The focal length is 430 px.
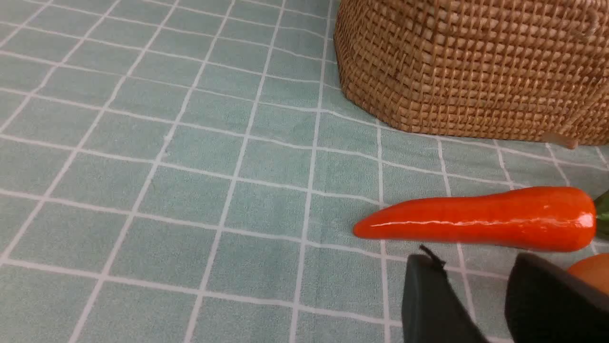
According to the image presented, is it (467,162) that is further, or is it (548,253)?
(467,162)

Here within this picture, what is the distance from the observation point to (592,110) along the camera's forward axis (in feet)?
1.085

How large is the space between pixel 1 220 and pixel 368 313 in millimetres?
190

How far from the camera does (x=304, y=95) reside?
338mm

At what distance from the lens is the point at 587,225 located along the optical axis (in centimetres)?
24.2

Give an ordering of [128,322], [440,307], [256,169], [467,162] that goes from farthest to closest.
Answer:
[467,162], [256,169], [128,322], [440,307]

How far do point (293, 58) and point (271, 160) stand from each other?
0.130 meters

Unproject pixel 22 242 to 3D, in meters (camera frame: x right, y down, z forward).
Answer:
(-0.139, 0.032, 0.210)

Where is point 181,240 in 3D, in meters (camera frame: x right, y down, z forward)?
(-0.066, 0.034, 0.226)

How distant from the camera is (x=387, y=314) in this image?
8.63 inches

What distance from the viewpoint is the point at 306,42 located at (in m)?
0.395

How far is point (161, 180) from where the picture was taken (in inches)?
9.91

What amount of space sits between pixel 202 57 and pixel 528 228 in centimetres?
26.5

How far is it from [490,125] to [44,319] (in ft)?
1.007

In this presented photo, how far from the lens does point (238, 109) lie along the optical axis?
31.0cm

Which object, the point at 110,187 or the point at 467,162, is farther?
the point at 467,162

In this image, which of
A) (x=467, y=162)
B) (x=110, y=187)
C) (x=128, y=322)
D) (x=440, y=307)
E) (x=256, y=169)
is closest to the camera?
(x=440, y=307)

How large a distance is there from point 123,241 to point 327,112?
174 mm

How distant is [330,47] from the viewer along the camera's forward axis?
39.5 centimetres

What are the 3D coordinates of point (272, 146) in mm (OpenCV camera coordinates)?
(-24, -20, 289)

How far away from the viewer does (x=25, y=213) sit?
0.724 feet

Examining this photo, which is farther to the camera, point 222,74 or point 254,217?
point 222,74

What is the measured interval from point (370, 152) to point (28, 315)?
21.8 cm
